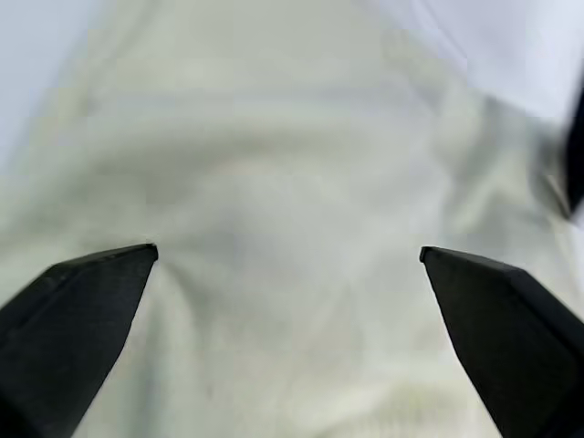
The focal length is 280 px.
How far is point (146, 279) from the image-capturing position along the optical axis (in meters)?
0.091

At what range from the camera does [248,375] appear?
0.351 feet

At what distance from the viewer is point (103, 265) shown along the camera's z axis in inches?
2.90

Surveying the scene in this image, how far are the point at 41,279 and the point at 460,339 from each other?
0.348 feet

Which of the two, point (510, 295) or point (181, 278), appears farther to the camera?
point (181, 278)

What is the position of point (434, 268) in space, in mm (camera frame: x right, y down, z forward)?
(48, 12, 93)

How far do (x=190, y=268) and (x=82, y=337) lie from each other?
4.3 centimetres

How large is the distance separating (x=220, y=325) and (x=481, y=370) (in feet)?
0.273

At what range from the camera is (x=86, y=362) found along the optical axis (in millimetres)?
67

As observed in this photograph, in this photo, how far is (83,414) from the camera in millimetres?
67

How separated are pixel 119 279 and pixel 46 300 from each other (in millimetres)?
24

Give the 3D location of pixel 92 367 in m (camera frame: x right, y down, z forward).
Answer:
(-0.050, 0.033, 0.069)

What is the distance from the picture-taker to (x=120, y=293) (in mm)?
81

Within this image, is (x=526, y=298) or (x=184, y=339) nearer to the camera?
(x=526, y=298)

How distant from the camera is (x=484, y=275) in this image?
69 mm

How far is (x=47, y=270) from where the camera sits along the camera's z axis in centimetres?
6.4

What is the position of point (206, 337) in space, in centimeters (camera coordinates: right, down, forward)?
(-3.2, 3.8, 10.3)

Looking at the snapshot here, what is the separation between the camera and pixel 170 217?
106mm
